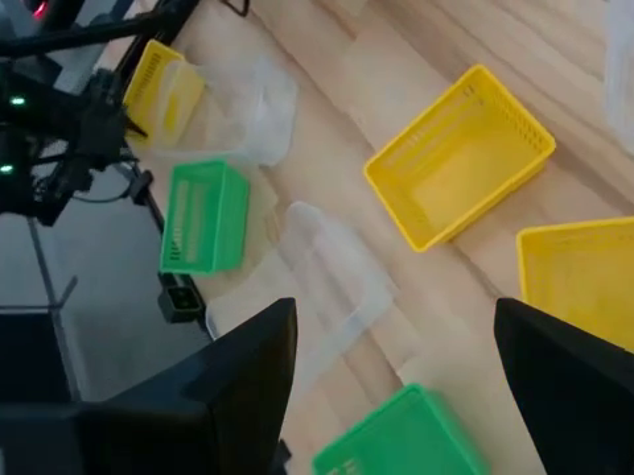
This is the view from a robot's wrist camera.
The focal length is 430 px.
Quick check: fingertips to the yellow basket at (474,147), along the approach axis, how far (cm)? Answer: 35.2
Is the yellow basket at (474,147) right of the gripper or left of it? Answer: right
